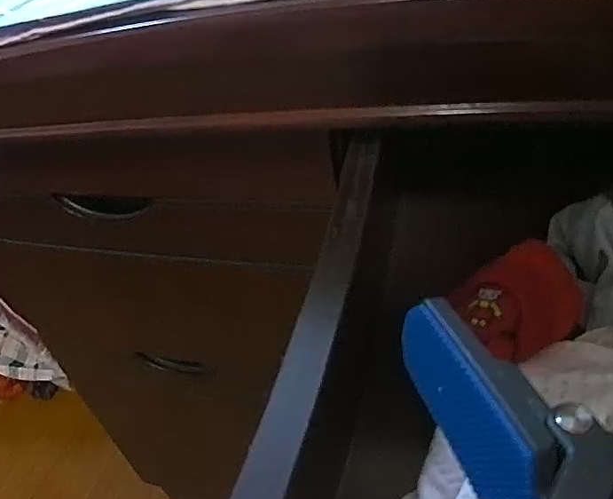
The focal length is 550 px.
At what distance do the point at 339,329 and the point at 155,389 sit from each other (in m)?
0.362

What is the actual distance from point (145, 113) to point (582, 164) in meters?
0.260

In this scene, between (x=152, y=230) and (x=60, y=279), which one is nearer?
(x=152, y=230)

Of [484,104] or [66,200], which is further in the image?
[66,200]

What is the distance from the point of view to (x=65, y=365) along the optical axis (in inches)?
19.65

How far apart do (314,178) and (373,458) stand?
0.136 meters

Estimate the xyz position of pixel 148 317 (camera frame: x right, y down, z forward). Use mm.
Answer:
(-116, 53, 394)

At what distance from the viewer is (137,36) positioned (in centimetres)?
18.6

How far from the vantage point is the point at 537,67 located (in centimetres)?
16.8

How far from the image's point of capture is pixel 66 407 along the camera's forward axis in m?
0.933

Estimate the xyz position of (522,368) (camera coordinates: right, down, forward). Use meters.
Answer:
(0.080, 0.045, 0.186)

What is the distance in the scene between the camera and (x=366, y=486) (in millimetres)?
194

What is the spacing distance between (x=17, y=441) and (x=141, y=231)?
0.784m

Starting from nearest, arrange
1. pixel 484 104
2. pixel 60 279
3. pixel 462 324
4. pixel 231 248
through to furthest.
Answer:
pixel 462 324, pixel 484 104, pixel 231 248, pixel 60 279

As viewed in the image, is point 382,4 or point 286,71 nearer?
point 382,4

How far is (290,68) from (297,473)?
0.135 metres

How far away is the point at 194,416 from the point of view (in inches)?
19.36

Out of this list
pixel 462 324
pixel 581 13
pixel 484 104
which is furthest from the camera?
pixel 484 104

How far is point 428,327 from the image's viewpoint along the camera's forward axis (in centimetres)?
11.3

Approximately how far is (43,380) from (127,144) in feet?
2.552

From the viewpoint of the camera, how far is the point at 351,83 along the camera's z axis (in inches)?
7.42

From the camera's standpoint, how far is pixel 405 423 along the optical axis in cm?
21.2

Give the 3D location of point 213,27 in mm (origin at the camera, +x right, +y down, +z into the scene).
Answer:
(-31, -78, 178)
